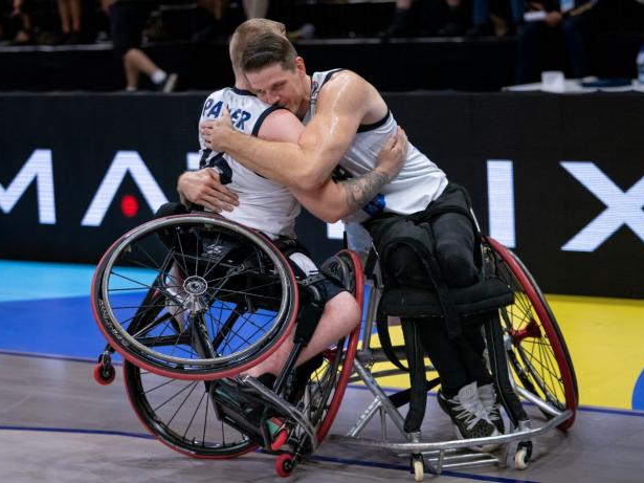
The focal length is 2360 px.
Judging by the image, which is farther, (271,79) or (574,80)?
(574,80)

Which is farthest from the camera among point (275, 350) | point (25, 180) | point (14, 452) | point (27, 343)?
point (25, 180)

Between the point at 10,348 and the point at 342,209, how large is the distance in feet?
14.8

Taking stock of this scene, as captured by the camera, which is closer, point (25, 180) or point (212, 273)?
point (212, 273)

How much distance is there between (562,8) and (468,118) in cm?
434

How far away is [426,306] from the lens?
24.4 ft

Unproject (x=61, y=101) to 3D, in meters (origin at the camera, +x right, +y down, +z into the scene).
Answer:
(-1.68, -0.90, 15.18)

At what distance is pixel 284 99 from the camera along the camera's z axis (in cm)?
771

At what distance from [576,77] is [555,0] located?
0.58 meters

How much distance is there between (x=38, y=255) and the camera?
15771mm

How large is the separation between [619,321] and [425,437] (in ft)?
10.6

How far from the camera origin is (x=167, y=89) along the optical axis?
727 inches

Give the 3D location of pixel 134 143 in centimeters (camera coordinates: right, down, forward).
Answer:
(-117, -61, 1472)

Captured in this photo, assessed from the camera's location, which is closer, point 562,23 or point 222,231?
point 222,231

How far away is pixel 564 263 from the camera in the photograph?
12.4 m

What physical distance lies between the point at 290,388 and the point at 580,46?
30.2ft

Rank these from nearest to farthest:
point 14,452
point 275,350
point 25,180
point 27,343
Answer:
point 275,350
point 14,452
point 27,343
point 25,180

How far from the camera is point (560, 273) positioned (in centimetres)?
1247

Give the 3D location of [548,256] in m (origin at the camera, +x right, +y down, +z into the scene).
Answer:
(1.19, 0.08, 12.47)

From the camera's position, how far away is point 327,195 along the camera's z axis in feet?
25.0

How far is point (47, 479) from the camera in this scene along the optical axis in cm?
789

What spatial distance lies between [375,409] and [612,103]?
4.38 meters

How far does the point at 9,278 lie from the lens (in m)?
15.1
